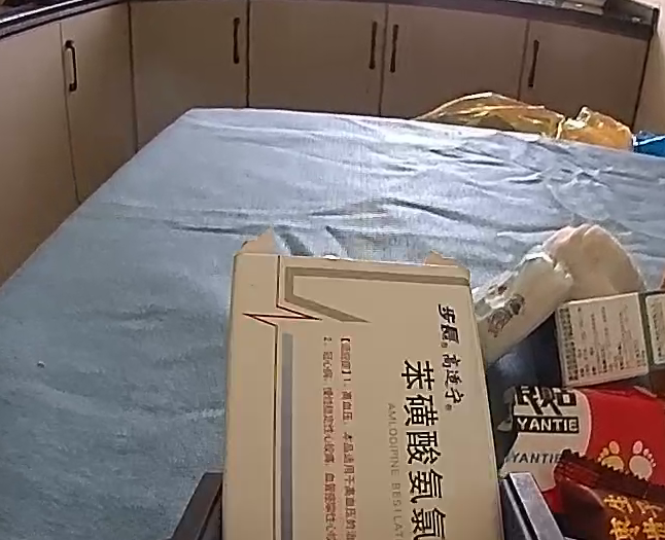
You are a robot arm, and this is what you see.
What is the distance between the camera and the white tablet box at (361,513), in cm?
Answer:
around 9.9 cm
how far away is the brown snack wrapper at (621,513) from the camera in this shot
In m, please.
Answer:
around 0.166 m
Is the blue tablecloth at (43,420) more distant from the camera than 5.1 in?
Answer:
yes
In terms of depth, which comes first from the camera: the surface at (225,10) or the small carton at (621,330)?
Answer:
the small carton at (621,330)
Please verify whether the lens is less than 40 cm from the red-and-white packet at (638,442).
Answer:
yes
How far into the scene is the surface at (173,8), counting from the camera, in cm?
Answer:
around 163.4 cm
